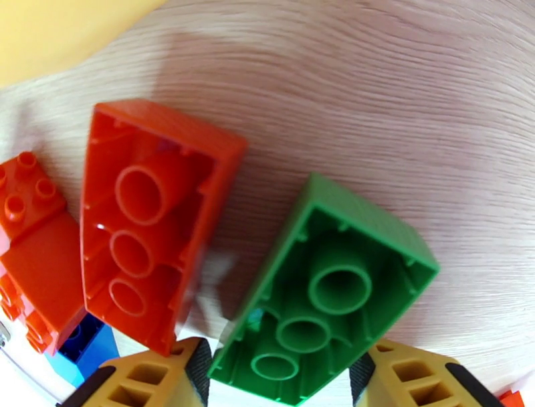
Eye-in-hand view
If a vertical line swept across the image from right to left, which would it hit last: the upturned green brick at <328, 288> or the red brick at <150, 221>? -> the red brick
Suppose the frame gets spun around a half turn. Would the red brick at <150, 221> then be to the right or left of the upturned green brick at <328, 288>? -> right
